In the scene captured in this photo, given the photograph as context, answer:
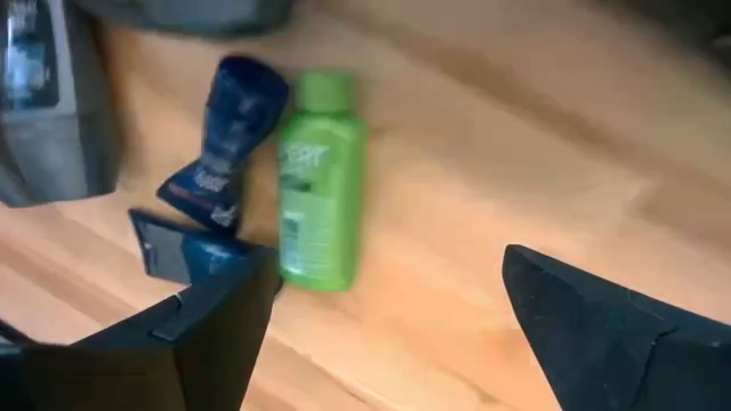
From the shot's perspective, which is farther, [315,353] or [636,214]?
[315,353]

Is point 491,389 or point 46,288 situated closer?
point 491,389

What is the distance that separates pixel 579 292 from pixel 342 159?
106 mm

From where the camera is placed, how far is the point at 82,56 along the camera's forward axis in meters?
0.182

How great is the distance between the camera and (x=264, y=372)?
0.243 metres

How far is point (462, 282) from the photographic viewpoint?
0.181m

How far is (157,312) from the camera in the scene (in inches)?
2.63

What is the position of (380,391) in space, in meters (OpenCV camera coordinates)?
(0.009, 0.110, 0.221)

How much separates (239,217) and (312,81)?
0.291 feet

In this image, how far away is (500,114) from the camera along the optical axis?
15.0 cm

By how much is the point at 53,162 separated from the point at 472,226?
0.218 m

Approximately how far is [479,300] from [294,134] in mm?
118

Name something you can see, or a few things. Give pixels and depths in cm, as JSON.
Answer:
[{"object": "dark blue tube", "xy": [229, 136], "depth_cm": 16.9}, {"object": "bright green bottle", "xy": [320, 182], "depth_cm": 16.2}]

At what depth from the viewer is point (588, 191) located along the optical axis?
151mm

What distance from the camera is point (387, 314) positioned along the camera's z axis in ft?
0.655

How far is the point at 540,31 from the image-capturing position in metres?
0.137

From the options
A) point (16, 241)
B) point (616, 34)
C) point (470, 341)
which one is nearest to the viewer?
point (616, 34)

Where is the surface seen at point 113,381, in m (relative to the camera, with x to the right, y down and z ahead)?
(-0.031, 0.022, 0.045)
